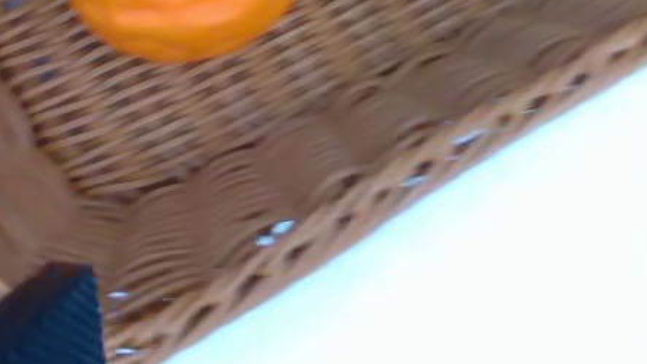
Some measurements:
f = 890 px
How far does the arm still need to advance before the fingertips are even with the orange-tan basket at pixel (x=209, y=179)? Around 14.2 centimeters to go.
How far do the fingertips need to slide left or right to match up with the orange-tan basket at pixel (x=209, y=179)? 5.0 centimeters left or so.
